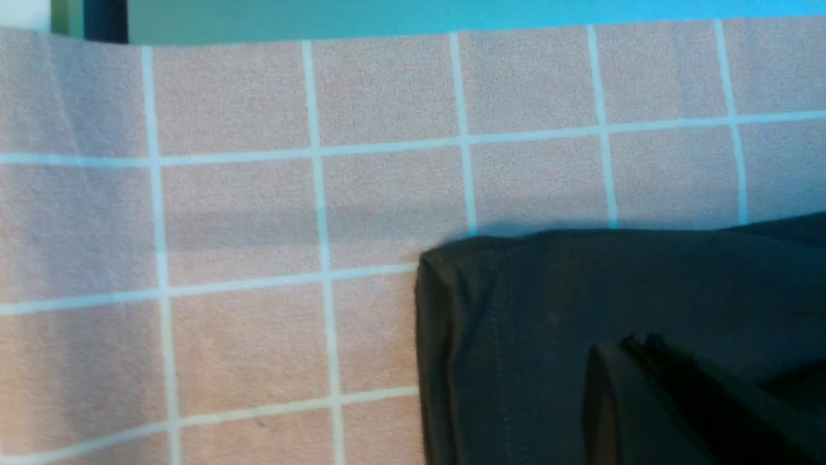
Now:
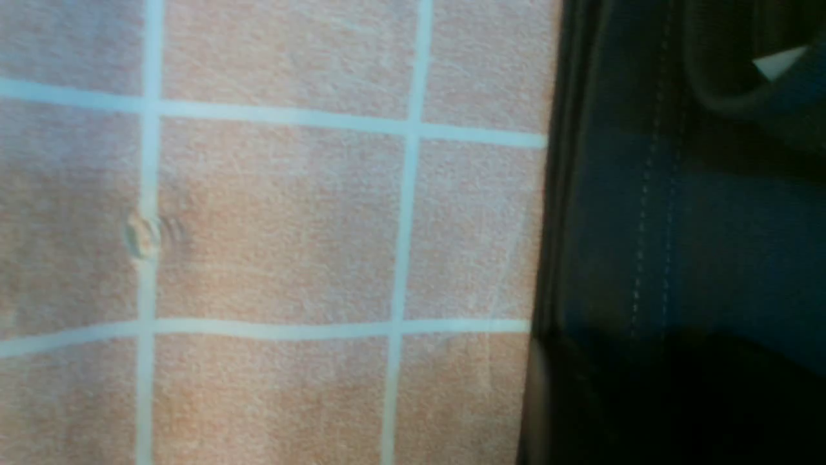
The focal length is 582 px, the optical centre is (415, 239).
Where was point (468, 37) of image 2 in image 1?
out of view
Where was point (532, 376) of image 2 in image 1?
on the gripper
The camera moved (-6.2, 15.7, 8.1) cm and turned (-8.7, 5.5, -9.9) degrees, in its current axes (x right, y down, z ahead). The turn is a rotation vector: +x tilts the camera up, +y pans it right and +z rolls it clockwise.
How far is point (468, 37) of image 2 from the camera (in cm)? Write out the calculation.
Same point in image 1: out of view, so can't triangulate
Depth by eye ≈ 11.5 cm
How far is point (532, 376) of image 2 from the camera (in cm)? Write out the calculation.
Same point in image 1: it moves with the camera, so can't triangulate
Depth by eye ≈ 11.3 cm
